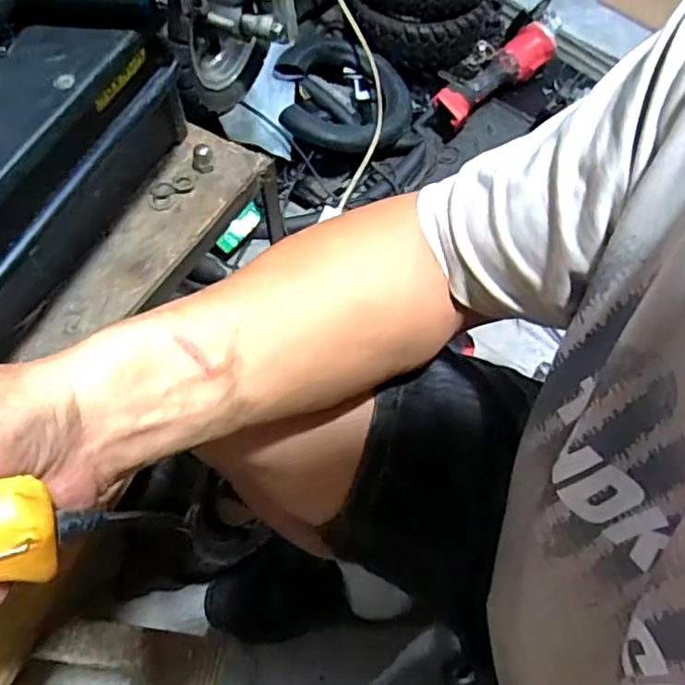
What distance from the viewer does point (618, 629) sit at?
0.341 m

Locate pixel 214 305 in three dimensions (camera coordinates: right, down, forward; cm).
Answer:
(-6.3, -1.8, 31.5)

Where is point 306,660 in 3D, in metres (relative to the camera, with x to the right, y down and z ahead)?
(-0.043, 0.373, 0.753)

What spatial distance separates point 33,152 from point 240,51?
449 mm

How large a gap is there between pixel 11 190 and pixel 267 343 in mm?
239

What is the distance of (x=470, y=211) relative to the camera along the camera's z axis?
1.202ft

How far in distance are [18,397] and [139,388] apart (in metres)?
0.052

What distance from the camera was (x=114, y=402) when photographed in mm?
272

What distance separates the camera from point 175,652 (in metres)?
0.459

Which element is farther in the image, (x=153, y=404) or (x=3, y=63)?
(x=3, y=63)

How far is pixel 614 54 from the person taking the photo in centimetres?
126.6

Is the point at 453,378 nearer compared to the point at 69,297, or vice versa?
the point at 453,378

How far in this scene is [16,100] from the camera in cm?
44.2

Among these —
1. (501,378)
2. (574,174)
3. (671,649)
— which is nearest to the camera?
(671,649)

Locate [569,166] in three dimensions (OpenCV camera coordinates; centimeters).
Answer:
(11.2, -8.7, 31.8)

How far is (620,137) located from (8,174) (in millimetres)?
371

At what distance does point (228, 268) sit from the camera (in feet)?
3.358

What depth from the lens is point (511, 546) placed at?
401 millimetres

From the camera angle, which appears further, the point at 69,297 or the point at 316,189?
the point at 316,189

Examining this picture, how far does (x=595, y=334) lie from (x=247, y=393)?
0.583 feet

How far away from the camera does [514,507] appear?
40.4 cm

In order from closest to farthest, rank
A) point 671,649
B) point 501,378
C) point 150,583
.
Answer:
point 671,649
point 501,378
point 150,583

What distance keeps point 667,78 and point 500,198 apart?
9.7 centimetres
